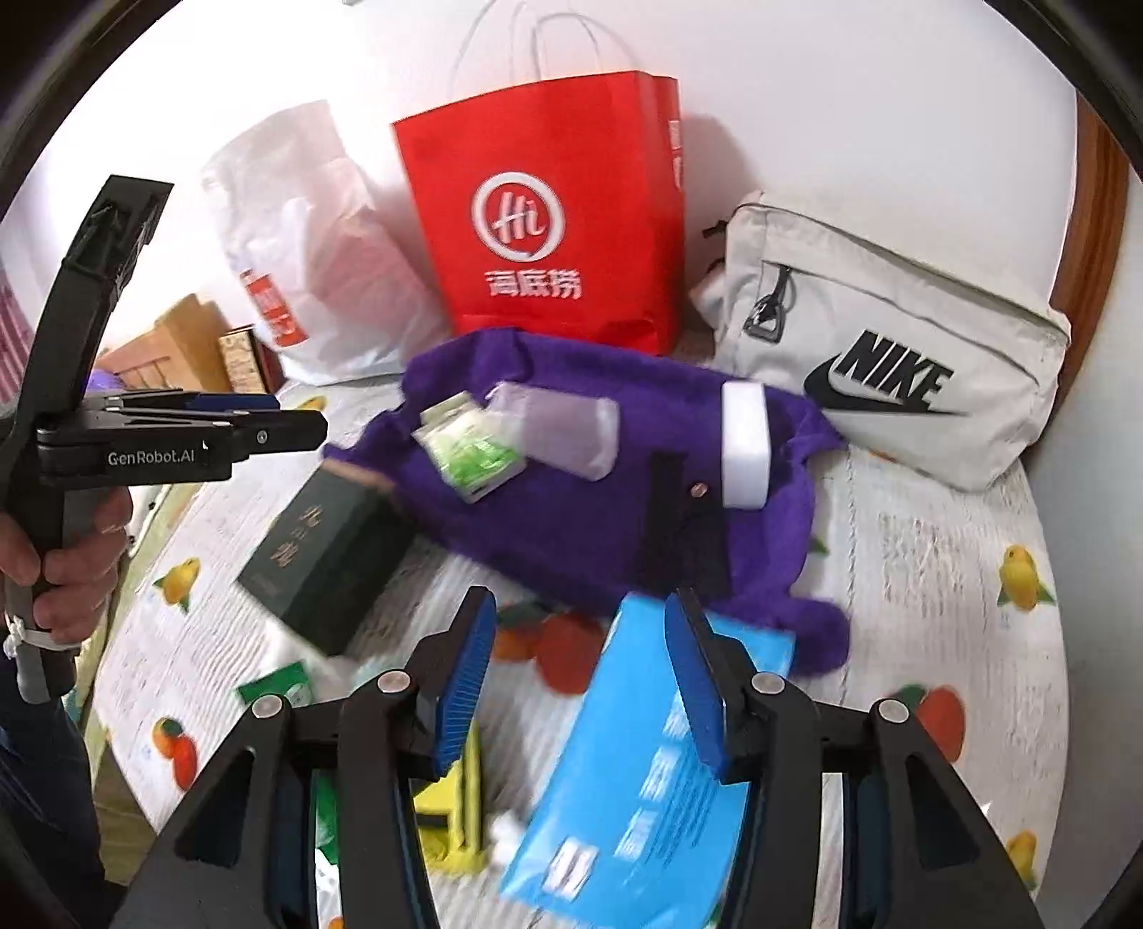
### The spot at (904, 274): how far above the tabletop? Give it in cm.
Approximately 14.2 cm

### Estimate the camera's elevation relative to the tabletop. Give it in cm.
Approximately 25.1 cm

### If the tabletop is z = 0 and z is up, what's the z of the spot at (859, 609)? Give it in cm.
Approximately 0.0 cm

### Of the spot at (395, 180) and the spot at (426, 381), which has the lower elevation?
The spot at (426, 381)

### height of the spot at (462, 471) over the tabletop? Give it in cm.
Approximately 2.6 cm

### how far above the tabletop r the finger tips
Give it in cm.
Approximately 12.9 cm

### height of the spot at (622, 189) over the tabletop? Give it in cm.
Approximately 17.7 cm

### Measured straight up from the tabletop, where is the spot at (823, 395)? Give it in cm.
Approximately 4.2 cm

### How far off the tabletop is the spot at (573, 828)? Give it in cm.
Approximately 5.8 cm

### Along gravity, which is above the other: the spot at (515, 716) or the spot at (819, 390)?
The spot at (819, 390)

